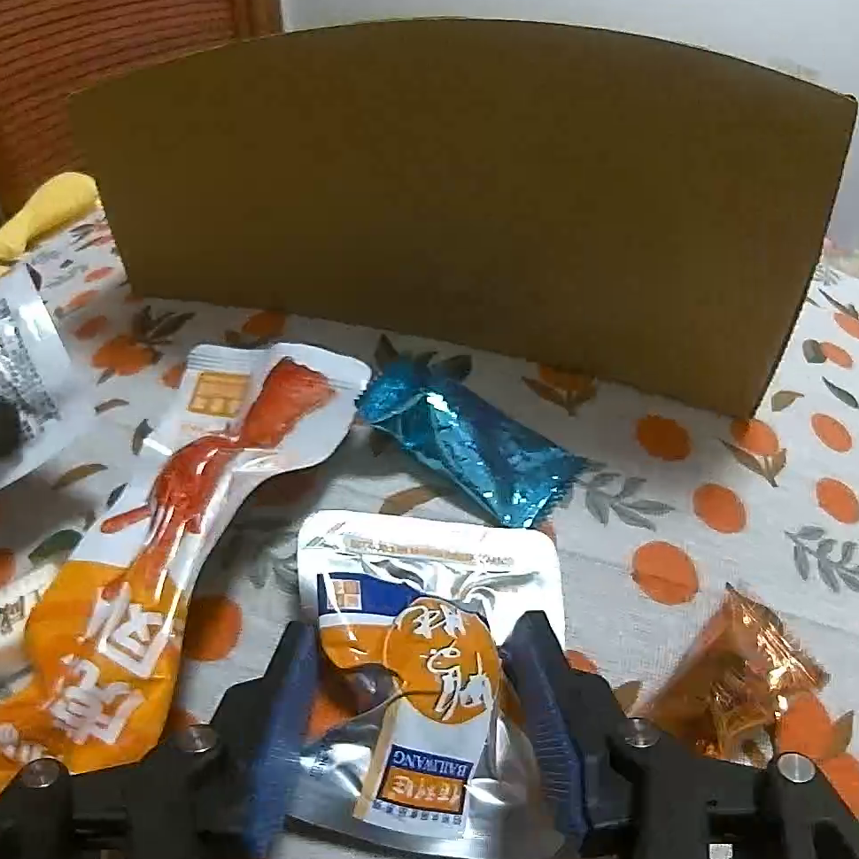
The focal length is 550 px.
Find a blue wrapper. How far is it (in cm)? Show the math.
Position in the image: (503, 462)
Endpoints: (369, 384), (555, 499)
Size in the image = sqrt((555 - 369)^2 + (499 - 384)^2) = 219 px
Actual size: about 6.4 cm
Depth = focal length * actual size / size in the image = 550 * 6.4 / 219 = 16.1 cm
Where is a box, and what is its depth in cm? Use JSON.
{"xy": [615, 206], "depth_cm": 13.7}
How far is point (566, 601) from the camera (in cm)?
13.4
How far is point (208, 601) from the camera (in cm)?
13.9
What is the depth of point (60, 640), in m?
0.117
